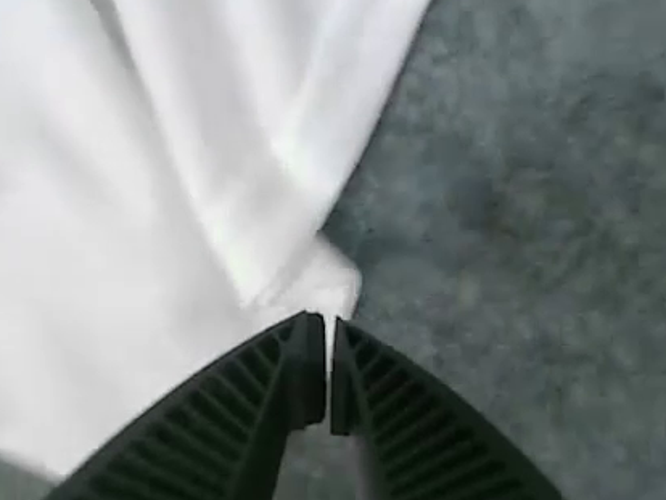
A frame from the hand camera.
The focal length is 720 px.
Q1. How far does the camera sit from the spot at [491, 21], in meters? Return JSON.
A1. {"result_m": 0.158}

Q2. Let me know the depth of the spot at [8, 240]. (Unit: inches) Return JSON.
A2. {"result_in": 6.9}

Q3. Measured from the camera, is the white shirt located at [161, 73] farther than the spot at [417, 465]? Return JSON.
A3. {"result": true}

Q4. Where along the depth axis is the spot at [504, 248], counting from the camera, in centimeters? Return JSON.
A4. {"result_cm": 18.0}

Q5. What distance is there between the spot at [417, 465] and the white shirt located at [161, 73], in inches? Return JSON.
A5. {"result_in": 4.1}

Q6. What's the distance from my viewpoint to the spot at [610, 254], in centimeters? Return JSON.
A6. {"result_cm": 18.2}

